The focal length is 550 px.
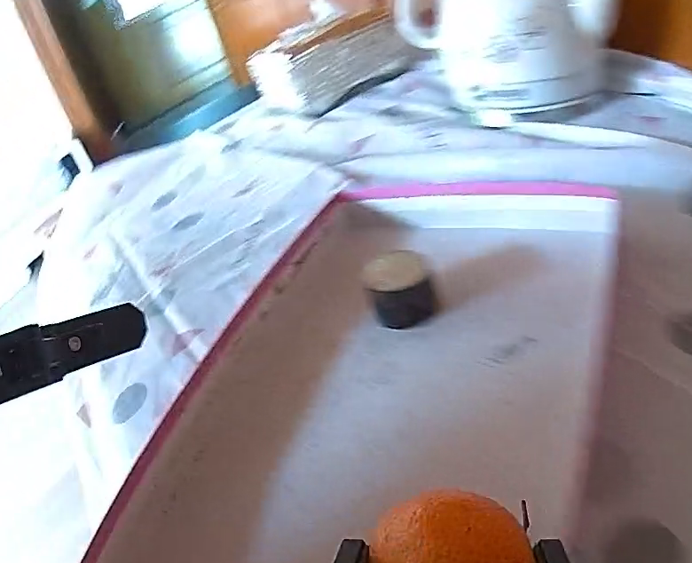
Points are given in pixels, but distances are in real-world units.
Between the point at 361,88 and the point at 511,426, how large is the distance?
0.564 m

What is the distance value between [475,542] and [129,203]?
64.5 cm

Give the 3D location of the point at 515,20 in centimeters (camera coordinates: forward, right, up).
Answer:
(41.0, 12.8, 22.7)

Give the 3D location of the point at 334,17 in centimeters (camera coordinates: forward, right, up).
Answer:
(66.0, -2.9, 34.9)

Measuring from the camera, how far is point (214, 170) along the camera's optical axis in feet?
2.038

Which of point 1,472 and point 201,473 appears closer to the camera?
point 201,473

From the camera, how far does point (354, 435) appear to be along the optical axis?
237 millimetres

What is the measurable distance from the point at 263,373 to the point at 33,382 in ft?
0.510

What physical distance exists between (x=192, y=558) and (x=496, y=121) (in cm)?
43.0

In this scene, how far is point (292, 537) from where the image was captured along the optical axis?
205mm

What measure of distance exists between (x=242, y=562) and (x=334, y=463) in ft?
0.195

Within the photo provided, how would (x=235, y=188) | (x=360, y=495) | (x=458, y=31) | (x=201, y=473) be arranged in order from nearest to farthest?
(x=360, y=495) → (x=201, y=473) → (x=458, y=31) → (x=235, y=188)

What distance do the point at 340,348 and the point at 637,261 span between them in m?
0.170

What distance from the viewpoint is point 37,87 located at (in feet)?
7.619

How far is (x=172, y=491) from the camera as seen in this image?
24.2cm

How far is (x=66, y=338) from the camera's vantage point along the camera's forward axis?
0.172 meters

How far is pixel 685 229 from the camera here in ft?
0.923

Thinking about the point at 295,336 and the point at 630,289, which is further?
the point at 295,336

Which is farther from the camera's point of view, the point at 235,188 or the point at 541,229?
the point at 235,188

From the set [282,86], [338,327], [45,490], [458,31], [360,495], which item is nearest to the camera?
[360,495]

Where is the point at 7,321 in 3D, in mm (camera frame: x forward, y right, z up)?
(1970, -1421, -76)

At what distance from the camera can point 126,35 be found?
3587 mm

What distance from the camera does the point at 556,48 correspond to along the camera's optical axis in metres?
0.415
